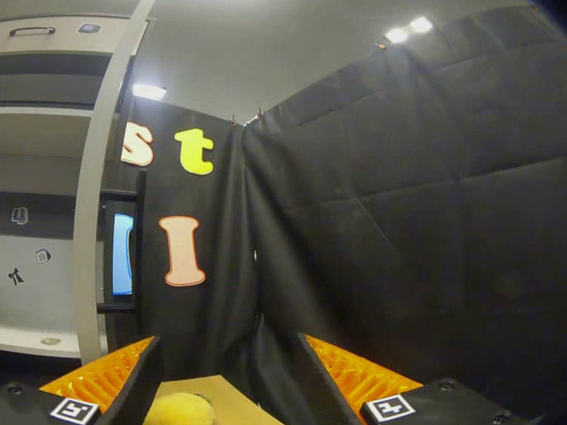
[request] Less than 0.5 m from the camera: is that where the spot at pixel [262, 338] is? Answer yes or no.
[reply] no
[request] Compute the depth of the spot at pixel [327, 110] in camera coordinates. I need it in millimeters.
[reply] About 897 mm from the camera.
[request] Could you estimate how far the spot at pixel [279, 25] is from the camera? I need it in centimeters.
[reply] About 153.2 cm from the camera.
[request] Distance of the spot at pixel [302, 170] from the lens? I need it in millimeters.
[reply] Approximately 955 mm.
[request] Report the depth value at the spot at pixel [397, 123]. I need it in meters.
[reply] Its depth is about 0.695 m.
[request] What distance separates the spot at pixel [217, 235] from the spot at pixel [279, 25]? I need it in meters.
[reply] 1.708 m or so.
